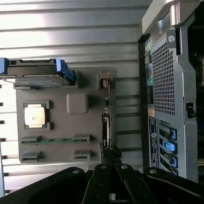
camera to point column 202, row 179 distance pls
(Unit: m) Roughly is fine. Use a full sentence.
From the viewpoint of this photo, point column 202, row 179 is 0.36 m away.

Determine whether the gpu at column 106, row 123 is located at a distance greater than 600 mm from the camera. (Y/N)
N

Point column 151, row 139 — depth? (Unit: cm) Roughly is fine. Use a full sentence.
The range from the camera to point column 151, row 139 is 37 cm.

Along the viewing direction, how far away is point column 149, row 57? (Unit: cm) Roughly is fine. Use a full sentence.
The depth of point column 149, row 57 is 34 cm.

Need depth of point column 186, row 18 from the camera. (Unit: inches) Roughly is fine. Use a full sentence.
In this image, the depth of point column 186, row 18 is roughly 8 in.

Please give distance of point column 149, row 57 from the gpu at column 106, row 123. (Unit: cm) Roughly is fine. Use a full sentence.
A string stretched from point column 149, row 57 to the gpu at column 106, row 123 would measure 16 cm.

